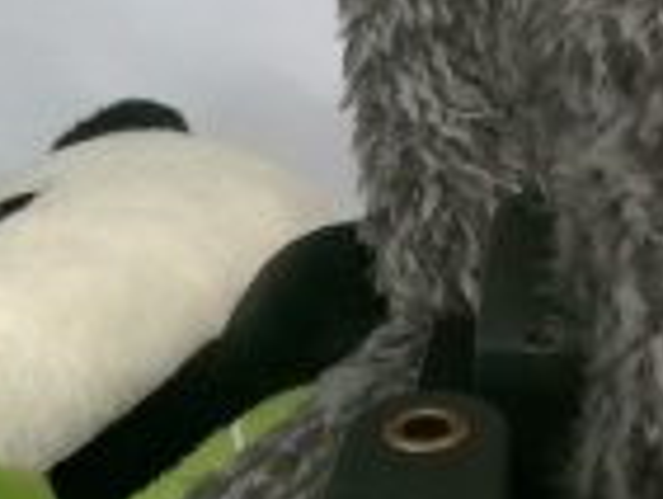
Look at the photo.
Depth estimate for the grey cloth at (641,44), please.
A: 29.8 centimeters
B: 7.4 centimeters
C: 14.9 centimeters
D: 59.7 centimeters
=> B
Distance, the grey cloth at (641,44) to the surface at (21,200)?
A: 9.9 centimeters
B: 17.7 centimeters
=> B
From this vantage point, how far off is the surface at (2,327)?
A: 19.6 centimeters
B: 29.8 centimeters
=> A
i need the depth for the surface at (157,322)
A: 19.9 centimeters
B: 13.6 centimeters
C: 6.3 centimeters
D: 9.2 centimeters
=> A
